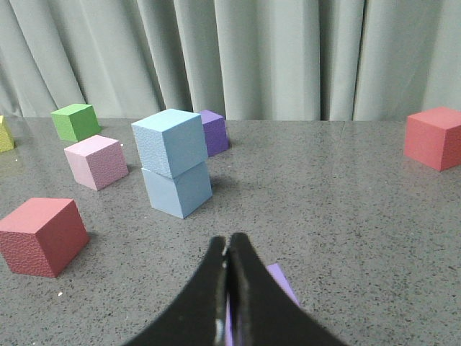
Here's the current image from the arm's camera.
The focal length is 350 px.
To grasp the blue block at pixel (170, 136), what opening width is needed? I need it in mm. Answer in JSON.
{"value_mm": 82}
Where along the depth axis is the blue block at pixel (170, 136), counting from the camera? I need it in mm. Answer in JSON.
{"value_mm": 397}
